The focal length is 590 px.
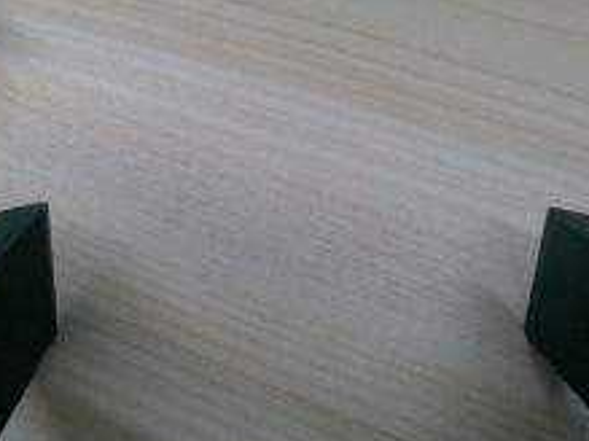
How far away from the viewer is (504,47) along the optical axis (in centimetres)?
13.8

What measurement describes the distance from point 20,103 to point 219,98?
0.042 meters

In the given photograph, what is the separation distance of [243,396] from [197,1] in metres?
0.090

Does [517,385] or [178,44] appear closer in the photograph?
[517,385]

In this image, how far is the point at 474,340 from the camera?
0.107 meters

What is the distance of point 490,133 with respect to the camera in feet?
0.416

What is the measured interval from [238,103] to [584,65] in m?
0.079

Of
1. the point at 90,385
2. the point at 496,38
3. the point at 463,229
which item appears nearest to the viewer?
the point at 90,385

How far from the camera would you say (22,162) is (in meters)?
0.112

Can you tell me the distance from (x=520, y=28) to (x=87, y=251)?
0.110 meters

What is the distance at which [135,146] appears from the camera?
11.6 centimetres

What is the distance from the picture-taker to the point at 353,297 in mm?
108

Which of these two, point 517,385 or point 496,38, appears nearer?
point 517,385

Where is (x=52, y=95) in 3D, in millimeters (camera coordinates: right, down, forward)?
(-52, -27, 119)

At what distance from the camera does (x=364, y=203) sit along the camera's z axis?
0.116 metres

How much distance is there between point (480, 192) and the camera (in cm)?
12.0

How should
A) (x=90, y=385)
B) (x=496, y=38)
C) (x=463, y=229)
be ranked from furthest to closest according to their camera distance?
(x=496, y=38) → (x=463, y=229) → (x=90, y=385)

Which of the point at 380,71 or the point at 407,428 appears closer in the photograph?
the point at 407,428

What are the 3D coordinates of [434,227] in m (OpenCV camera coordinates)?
(0.026, 0.001, 0.116)

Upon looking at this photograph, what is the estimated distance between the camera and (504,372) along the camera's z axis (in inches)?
4.13

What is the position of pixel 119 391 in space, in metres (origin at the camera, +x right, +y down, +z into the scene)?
(-0.029, 0.028, 0.096)

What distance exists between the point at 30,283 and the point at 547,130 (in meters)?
0.107

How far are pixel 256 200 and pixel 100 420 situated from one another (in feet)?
0.158
